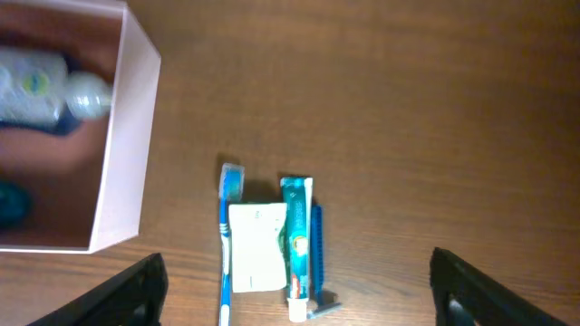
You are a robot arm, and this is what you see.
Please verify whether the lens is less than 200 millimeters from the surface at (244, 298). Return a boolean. False
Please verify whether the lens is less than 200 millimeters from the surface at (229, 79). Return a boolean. False
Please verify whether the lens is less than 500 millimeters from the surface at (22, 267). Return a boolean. True
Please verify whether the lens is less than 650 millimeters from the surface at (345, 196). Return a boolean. True
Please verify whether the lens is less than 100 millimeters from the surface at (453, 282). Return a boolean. True
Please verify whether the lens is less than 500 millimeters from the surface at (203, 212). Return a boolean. True
